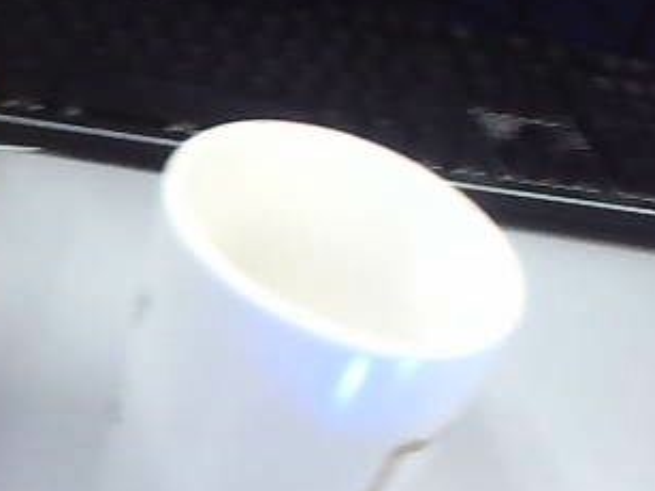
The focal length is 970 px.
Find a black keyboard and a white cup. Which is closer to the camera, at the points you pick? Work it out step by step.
Black keyboard: at (105, 69), depth ≈ 42.9 cm
White cup: at (333, 297), depth ≈ 25.1 cm
Depths: 25.1 < 42.9
Closer: white cup
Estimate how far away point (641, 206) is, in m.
0.495
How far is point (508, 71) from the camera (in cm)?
54.1
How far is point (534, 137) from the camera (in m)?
0.500
